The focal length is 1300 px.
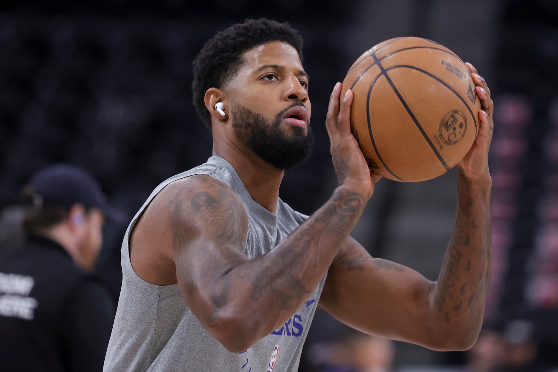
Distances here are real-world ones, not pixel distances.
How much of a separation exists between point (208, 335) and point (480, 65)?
13.8 metres

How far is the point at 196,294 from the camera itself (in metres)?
3.77

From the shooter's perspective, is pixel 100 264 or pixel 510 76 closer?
pixel 100 264

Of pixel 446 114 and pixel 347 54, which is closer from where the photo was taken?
pixel 446 114

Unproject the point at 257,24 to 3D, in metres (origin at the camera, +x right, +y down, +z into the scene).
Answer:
(-0.09, -0.68, 5.46)

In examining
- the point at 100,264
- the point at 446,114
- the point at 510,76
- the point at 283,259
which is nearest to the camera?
the point at 283,259

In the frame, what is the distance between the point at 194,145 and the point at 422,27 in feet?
12.4

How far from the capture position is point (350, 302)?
5555 millimetres

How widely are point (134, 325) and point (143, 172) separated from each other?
14419 millimetres

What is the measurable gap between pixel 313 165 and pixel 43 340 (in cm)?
1310

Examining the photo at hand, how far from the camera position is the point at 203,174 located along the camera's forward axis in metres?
4.45

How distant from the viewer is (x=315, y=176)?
19062 millimetres

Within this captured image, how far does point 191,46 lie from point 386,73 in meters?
15.6

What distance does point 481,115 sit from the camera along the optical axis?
473 cm

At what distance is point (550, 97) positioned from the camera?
1895 cm

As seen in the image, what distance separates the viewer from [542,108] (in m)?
19.0

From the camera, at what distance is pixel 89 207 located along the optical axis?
7883 millimetres

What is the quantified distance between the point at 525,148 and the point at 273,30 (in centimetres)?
1362

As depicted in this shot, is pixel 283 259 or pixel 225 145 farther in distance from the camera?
pixel 225 145

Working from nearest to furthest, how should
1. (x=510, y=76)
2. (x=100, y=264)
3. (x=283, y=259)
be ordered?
(x=283, y=259)
(x=100, y=264)
(x=510, y=76)

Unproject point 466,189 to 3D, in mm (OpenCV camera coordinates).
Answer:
(727, 12, 5039)

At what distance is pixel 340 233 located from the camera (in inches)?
161

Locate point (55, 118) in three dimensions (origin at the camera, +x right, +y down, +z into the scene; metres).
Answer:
(-3.40, -1.03, 19.72)
